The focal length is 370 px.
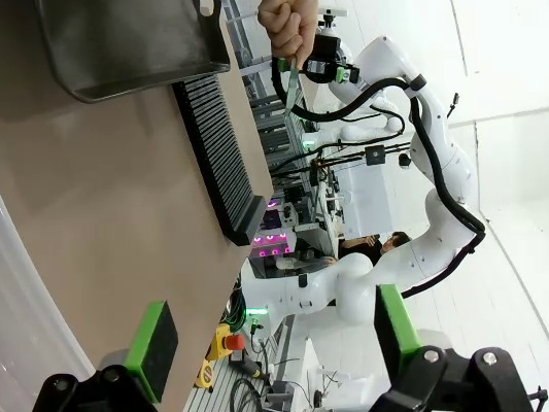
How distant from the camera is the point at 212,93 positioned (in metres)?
0.73

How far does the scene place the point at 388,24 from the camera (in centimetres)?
370.4

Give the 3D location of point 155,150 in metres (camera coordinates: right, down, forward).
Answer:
(-0.181, -0.083, 0.541)

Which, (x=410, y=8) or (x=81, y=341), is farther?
(x=410, y=8)

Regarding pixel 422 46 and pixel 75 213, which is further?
pixel 422 46

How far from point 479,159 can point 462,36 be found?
1591 millimetres

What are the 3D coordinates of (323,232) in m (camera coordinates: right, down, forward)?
(0.377, 0.201, 2.828)

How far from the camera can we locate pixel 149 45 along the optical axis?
45.5 centimetres

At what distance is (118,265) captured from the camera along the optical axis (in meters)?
0.42

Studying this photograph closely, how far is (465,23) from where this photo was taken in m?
3.52

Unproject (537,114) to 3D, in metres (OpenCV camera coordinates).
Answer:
(3.403, -1.144, 3.883)

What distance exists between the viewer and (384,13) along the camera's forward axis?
11.981 ft

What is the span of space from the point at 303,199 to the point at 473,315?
213.3 centimetres

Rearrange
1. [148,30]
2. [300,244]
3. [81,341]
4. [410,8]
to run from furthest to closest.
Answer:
[410,8]
[300,244]
[148,30]
[81,341]

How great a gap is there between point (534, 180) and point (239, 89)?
16.426 feet

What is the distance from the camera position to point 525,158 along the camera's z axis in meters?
4.19

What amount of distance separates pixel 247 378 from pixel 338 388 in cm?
52.5

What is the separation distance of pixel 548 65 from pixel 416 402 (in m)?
5.16

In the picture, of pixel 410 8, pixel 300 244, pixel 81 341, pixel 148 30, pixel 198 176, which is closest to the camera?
pixel 81 341

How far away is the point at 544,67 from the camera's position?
3.56 meters

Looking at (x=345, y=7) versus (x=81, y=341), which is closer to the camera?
(x=81, y=341)

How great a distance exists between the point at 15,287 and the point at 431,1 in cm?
445.6

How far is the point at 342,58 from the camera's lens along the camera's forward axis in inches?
25.70
